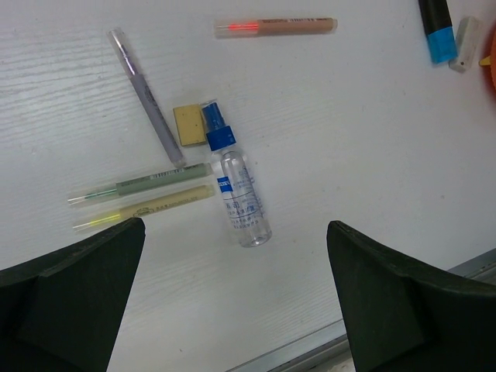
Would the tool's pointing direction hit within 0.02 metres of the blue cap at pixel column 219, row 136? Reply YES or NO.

NO.

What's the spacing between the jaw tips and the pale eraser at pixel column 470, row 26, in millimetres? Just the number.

362

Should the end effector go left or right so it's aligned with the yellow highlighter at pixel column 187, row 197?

left

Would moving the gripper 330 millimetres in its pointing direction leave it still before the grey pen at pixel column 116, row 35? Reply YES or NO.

NO.

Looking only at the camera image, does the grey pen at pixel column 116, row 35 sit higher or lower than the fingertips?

Higher.

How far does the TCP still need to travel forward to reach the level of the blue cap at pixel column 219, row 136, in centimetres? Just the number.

11.4

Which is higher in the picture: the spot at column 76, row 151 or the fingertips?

The spot at column 76, row 151.

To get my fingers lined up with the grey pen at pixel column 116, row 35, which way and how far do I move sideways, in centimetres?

10.0 to the left

